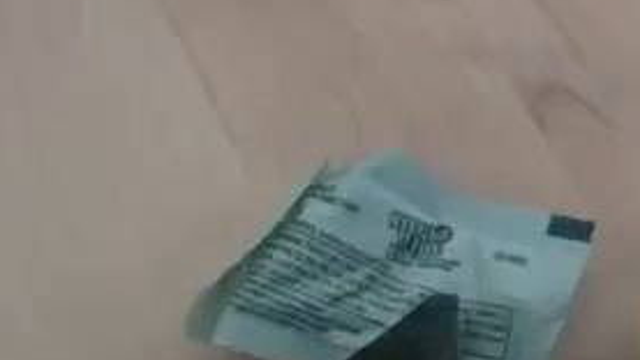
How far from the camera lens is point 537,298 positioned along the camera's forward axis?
11.1cm

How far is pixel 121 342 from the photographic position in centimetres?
11.3

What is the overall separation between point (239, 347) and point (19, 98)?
54mm

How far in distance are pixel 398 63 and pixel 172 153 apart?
4.0 centimetres

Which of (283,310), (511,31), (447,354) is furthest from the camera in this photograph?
(511,31)

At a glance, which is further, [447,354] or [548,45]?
[548,45]

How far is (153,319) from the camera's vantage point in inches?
4.50

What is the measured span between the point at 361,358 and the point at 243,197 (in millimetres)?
45

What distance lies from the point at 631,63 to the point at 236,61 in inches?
2.74

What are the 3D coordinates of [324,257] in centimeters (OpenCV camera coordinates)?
(0.1, 1.2, 11.6)

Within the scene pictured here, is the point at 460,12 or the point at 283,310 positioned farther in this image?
the point at 460,12

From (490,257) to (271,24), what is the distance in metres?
0.056

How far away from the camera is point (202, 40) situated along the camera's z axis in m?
0.134

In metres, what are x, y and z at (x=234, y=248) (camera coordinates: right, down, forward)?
(-0.012, 0.010, 0.118)

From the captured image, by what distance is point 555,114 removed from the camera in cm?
12.5

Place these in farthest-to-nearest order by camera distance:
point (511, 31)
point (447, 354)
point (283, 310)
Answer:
point (511, 31) → point (283, 310) → point (447, 354)

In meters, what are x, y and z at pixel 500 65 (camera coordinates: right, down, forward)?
(0.032, -0.020, 0.130)

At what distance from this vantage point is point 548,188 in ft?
0.392

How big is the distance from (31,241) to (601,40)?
0.327ft

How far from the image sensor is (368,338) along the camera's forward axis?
4.32 inches

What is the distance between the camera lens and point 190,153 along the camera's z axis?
12.5 cm

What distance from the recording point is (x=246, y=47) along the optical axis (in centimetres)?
13.3
